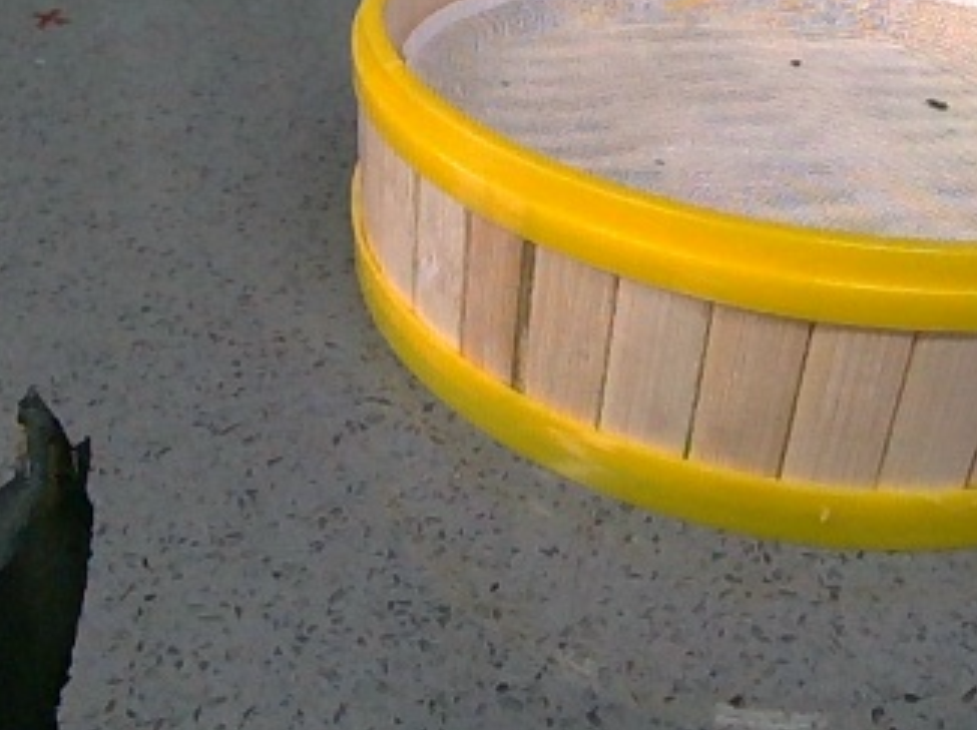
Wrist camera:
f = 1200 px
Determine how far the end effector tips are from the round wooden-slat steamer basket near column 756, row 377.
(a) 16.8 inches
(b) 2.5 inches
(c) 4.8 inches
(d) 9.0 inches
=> c
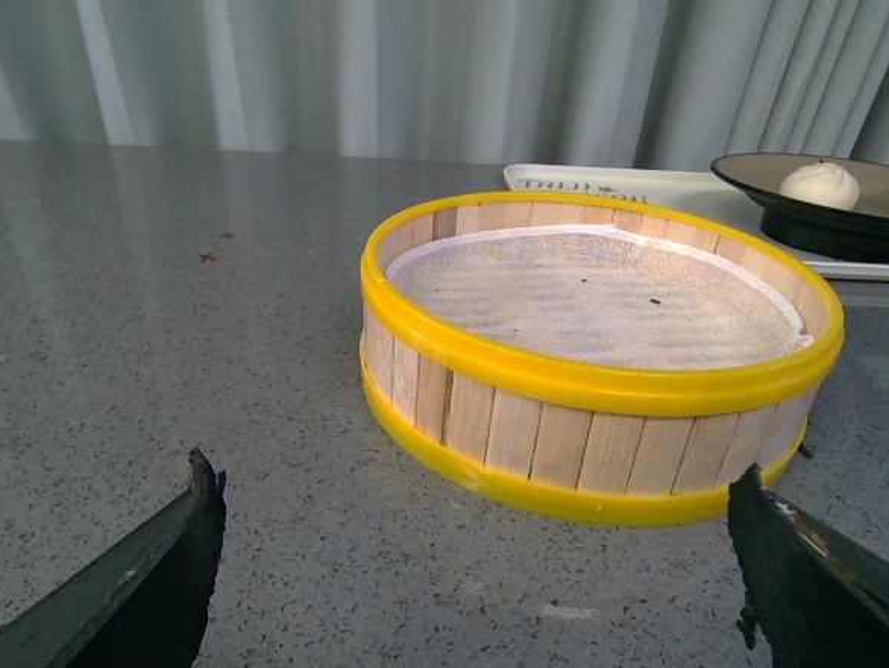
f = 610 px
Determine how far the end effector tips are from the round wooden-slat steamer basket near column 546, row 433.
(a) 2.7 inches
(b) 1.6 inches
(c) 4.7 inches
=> c
